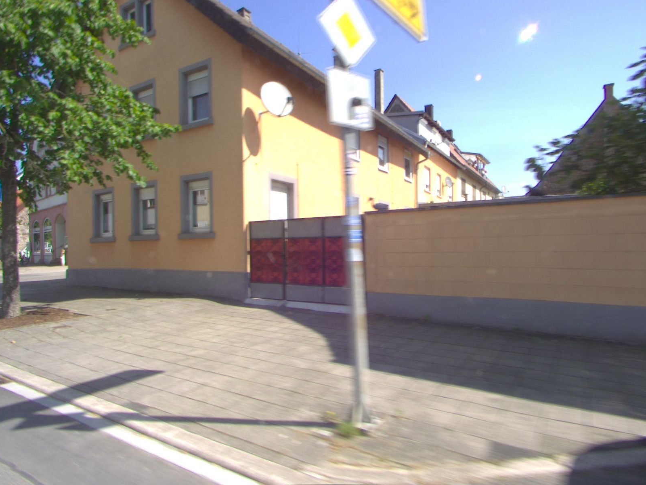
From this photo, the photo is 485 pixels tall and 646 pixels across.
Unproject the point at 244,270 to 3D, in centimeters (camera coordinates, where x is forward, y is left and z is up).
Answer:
(975, 192, -66)

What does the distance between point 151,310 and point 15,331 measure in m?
2.27

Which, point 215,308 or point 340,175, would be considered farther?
point 340,175

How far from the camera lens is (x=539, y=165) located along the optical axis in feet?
21.9

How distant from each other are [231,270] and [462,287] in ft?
18.6

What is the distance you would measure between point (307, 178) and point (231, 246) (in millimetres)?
3386

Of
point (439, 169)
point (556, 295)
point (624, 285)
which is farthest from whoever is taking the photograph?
point (439, 169)

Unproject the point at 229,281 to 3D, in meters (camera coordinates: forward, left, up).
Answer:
(9.94, 2.33, -0.94)

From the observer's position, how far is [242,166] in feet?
32.1

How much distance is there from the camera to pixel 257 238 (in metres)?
9.71

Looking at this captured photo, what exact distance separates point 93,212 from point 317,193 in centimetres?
755

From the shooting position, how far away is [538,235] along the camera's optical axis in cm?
613

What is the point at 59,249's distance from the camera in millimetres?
33210

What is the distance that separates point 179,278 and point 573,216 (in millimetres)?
9341

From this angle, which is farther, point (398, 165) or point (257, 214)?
point (398, 165)

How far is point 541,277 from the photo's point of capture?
6119mm

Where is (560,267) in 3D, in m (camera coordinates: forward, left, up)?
(5.97, -3.63, -0.37)

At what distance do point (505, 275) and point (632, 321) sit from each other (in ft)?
5.73

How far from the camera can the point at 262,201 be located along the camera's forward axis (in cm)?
1026

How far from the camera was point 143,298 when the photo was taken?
32.7 feet

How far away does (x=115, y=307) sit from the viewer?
8755 millimetres

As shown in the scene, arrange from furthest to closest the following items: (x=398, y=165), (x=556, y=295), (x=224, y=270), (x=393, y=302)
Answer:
(x=398, y=165) → (x=224, y=270) → (x=393, y=302) → (x=556, y=295)

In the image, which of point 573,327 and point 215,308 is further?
point 215,308
